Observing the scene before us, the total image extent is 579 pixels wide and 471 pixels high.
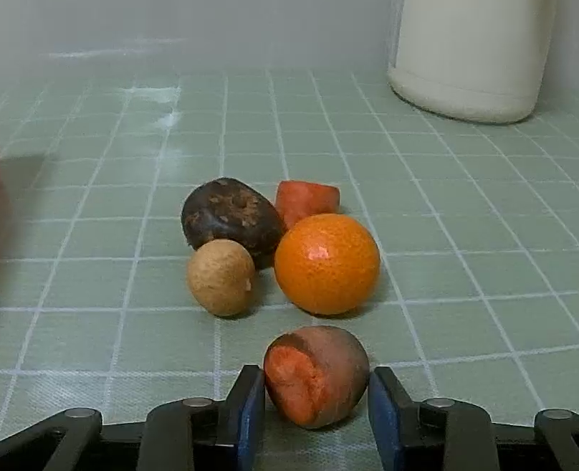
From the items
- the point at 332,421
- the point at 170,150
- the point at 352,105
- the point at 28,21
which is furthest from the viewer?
the point at 28,21

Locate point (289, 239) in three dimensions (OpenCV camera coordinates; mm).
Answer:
(0, 2, 195)

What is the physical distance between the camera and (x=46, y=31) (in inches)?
17.64

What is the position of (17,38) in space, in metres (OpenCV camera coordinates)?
(-0.265, -0.192, 0.448)

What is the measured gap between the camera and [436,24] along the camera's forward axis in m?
0.359

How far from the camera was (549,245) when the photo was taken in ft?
0.828

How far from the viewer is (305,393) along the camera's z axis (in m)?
0.144

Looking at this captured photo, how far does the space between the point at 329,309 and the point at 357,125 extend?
20.6 centimetres

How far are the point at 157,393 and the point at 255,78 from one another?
33.7 centimetres

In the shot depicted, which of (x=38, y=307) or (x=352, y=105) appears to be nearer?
(x=38, y=307)

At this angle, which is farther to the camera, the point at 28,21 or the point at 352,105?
the point at 28,21

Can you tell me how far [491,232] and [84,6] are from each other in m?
0.406

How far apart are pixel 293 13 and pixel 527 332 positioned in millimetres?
369

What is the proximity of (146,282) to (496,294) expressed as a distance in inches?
5.84

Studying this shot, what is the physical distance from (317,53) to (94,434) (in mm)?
447

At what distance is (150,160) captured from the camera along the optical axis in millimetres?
309

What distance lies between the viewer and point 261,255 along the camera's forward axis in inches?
8.69

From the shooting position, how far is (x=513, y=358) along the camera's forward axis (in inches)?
7.32

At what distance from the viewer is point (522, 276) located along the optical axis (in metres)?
0.229

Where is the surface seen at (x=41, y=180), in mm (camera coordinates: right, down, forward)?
(-144, -32, 287)

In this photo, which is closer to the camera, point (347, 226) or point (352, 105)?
point (347, 226)

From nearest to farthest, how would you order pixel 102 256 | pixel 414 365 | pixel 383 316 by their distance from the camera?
pixel 414 365
pixel 383 316
pixel 102 256

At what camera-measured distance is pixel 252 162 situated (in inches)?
12.26
